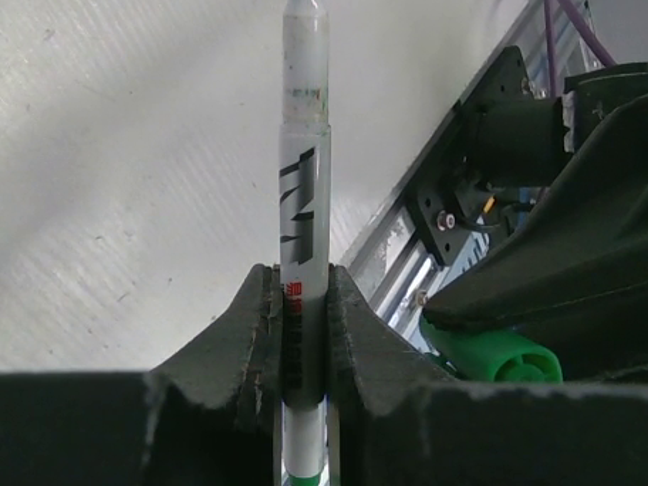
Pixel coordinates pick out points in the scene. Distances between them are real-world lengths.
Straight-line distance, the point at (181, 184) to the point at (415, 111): 18.3 cm.
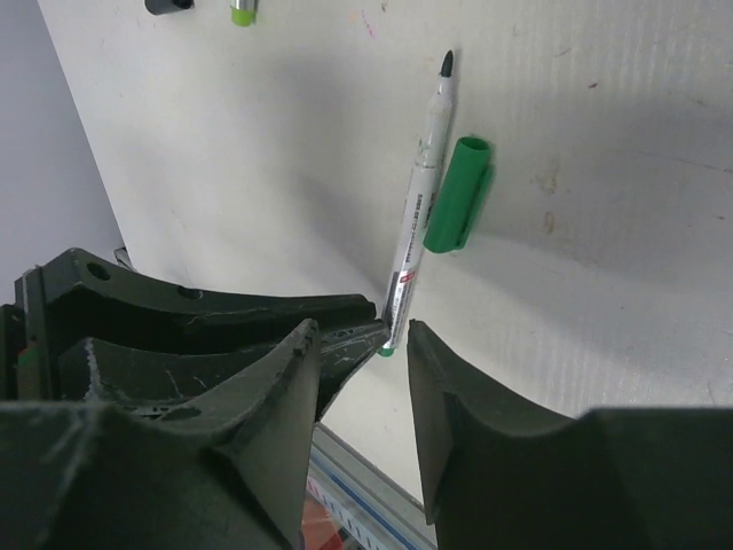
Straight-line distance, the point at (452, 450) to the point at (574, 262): 8.6 cm.
